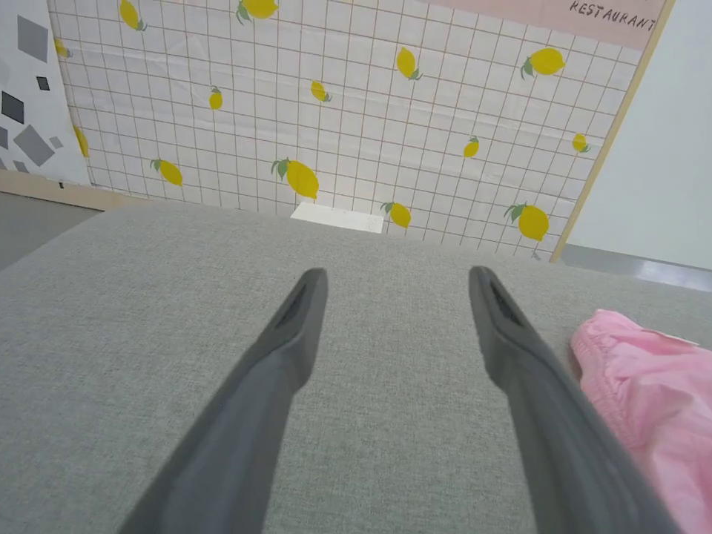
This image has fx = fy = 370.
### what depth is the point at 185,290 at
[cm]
29.7 centimeters

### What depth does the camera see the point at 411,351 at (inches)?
10.2 inches

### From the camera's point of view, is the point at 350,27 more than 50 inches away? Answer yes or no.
no

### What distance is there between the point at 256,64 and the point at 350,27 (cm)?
21.6 centimeters

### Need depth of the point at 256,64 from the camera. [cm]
77.3 centimeters

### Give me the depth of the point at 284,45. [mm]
746 millimeters

